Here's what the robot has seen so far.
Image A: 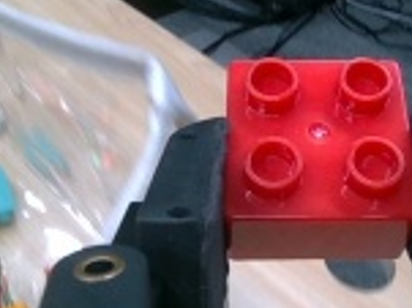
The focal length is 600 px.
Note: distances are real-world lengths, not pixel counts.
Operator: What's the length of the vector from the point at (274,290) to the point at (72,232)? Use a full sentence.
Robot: The Euclidean distance from the point at (274,290) to the point at (72,232) measures 5.3 inches.
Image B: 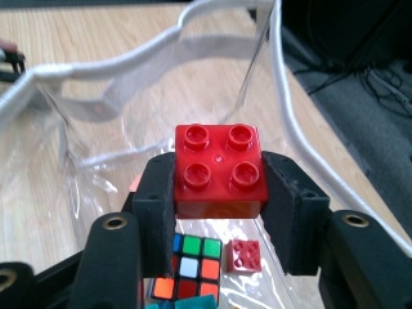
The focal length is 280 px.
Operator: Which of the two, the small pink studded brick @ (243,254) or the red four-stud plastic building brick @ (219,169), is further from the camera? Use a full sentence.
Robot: When the small pink studded brick @ (243,254) and the red four-stud plastic building brick @ (219,169) are compared by camera distance, the farther is the small pink studded brick.
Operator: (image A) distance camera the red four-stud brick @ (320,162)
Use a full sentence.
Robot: Measured from the camera, the red four-stud brick @ (320,162) is 3.8 inches away.
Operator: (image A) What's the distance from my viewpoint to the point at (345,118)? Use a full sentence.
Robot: The scene depth at the point at (345,118) is 4.1 inches.
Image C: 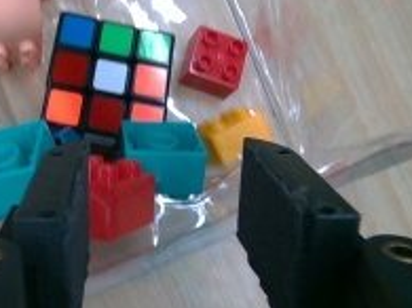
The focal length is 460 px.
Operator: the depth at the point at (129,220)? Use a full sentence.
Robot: In this image, the depth of the point at (129,220) is roughly 6.3 inches.
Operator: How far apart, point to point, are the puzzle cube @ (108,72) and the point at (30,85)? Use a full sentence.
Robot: As the crow flies, the puzzle cube @ (108,72) to the point at (30,85) is 2.7 inches.
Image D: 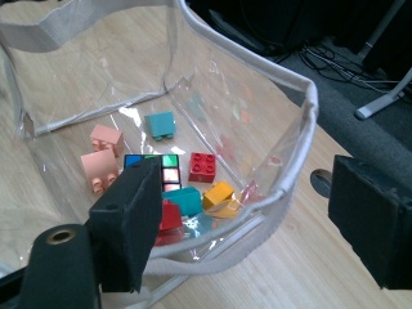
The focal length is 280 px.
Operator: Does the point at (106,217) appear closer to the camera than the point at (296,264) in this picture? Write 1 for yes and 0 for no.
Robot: 1
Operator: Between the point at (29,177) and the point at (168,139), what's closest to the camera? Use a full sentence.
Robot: Of the point at (29,177) and the point at (168,139), the lower depth value goes to the point at (29,177).
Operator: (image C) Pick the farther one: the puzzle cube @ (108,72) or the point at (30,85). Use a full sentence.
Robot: Between the puzzle cube @ (108,72) and the point at (30,85), the one lying at greater depth is the point at (30,85).
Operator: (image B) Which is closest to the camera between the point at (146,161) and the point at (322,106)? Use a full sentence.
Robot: Between the point at (146,161) and the point at (322,106), the one closer to the camera is the point at (146,161).
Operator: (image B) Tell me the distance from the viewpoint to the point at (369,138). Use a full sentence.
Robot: The depth of the point at (369,138) is 55.2 inches.
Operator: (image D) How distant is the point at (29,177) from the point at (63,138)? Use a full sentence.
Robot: Measured in 3D, the distance from the point at (63,138) to the point at (29,177) is 2.4 inches.
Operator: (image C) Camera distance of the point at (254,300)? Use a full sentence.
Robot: The z-distance from the camera to the point at (254,300) is 10.6 inches.
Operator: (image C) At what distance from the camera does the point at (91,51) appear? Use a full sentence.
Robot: The point at (91,51) is at a depth of 8.0 inches.
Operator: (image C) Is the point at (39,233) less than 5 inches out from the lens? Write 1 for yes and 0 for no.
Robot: 1
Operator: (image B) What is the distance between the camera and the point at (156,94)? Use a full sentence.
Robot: The scene depth at the point at (156,94) is 15.6 inches.
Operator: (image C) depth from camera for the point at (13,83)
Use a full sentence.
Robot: Seen from the camera, the point at (13,83) lies at a depth of 9.5 inches.
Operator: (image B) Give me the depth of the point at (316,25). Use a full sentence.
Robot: Looking through the camera, the point at (316,25) is about 57.5 inches away.
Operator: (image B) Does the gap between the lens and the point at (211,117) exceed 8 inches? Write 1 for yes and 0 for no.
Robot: 1
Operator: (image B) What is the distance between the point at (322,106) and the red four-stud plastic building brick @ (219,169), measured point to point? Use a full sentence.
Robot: The distance of the point at (322,106) from the red four-stud plastic building brick @ (219,169) is about 58.5 inches.
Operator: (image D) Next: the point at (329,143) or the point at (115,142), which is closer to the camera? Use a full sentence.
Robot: Of the point at (329,143) and the point at (115,142), the camera is closer to the point at (115,142).
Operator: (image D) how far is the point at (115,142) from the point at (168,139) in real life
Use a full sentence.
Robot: From the point at (168,139) to the point at (115,142) it is 3.0 inches.
